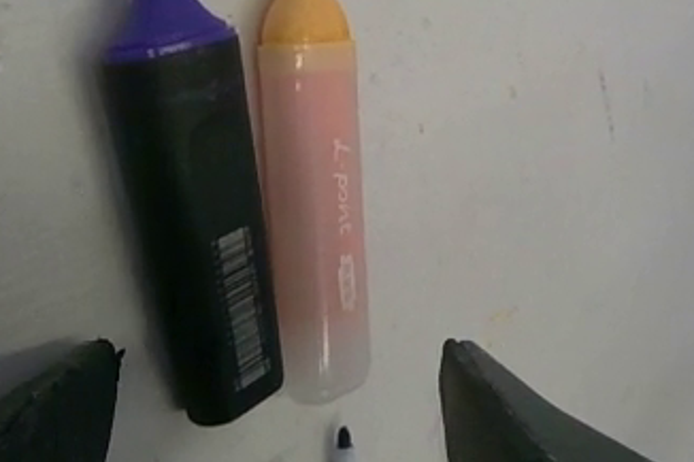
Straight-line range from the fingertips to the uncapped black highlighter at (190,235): 2.7 centimetres.
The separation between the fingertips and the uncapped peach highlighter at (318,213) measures 3.8 centimetres.
